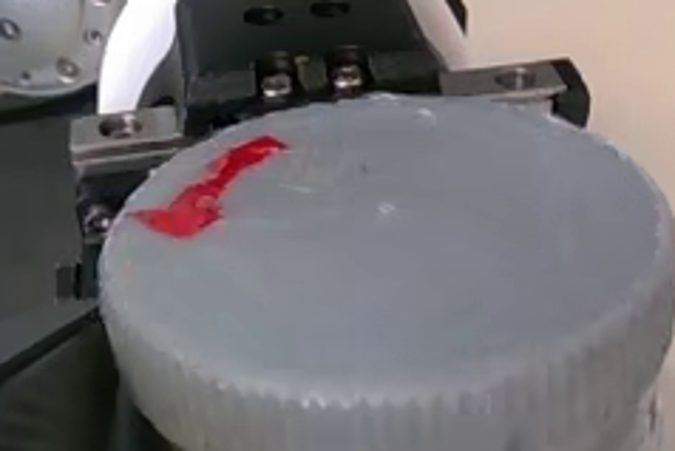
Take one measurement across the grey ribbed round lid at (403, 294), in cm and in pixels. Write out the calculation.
Actual span: about 4.4 cm
Endpoints: (103, 294), (673, 294)
Apparent span = 673 - 103 = 570 px
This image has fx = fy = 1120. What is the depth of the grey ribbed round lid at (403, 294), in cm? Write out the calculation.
Distance from the camera = focal length * actual span / apparent span = 1120 * 4.4 / 570 = 8.6 cm
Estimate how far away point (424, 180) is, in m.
0.100
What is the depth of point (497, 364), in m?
0.077
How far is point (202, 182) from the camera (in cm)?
10.3
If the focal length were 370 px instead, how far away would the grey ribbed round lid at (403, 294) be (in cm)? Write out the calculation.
Distance from the camera = focal length * actual span / apparent span = 370 * 4.4 / 570 = 2.9 cm
